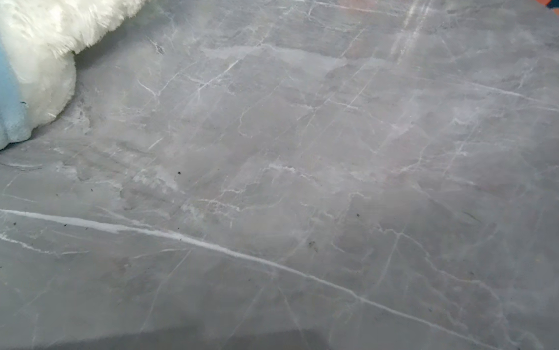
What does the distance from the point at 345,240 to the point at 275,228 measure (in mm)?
39

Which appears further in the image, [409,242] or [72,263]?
[409,242]

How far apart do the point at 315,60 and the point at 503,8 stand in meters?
0.194

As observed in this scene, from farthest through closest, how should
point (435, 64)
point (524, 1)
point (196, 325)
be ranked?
point (524, 1), point (435, 64), point (196, 325)

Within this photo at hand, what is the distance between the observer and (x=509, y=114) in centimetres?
27.3

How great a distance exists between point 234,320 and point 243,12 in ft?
0.786

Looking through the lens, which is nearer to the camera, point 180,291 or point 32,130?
point 180,291

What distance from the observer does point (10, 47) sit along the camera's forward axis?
0.164 metres

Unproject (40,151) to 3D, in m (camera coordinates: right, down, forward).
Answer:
(-0.152, -0.014, 0.190)

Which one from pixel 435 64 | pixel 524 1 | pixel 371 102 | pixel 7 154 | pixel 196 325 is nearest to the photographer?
pixel 196 325

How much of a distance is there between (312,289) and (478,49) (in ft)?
0.798

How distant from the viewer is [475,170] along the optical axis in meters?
0.241

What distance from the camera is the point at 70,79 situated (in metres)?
0.205

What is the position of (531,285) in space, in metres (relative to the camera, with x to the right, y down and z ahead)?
(0.131, 0.056, 0.204)

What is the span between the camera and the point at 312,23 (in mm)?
301

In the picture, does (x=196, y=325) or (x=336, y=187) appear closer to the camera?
(x=196, y=325)

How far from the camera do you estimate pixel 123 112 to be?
21.7 centimetres

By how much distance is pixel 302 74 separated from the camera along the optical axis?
26.4 cm

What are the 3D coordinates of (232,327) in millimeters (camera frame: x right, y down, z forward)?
(-23, 71, 161)

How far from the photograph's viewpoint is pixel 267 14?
0.299 meters

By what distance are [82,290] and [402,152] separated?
0.688 ft

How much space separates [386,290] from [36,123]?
0.230 metres

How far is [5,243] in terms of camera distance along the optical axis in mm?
158
